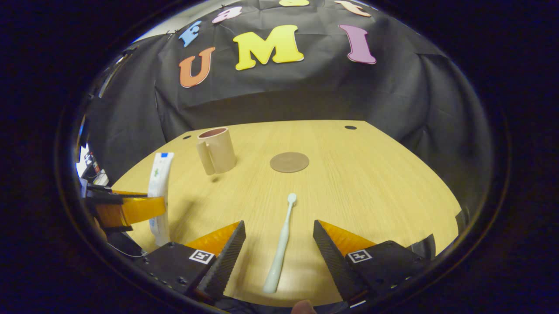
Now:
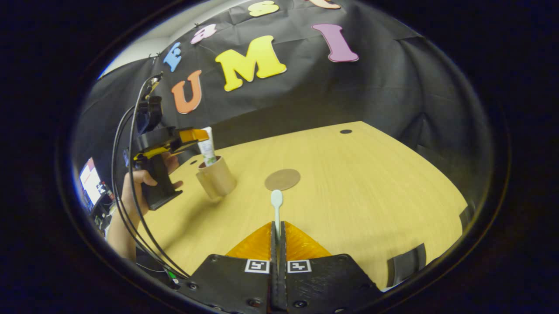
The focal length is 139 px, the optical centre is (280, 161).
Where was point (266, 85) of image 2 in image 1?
[280, 70]
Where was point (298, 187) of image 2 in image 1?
[307, 171]
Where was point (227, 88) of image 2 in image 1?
[238, 67]
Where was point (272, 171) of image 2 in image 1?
[277, 152]
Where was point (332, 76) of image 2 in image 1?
[346, 74]
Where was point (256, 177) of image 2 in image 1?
[260, 157]
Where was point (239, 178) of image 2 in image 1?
[240, 156]
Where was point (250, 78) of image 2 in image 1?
[264, 61]
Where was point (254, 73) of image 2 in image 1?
[270, 57]
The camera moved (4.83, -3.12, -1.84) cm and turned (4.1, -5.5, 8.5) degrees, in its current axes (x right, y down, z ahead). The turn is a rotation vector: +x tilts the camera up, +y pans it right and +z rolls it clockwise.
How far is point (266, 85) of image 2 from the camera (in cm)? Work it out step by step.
In image 1: (280, 70)
Lens distortion: too large to triangulate
Depth by eye ≈ 58.9 cm
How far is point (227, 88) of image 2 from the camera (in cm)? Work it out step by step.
In image 1: (238, 67)
Lens distortion: too large to triangulate
Depth by eye ≈ 63.9 cm
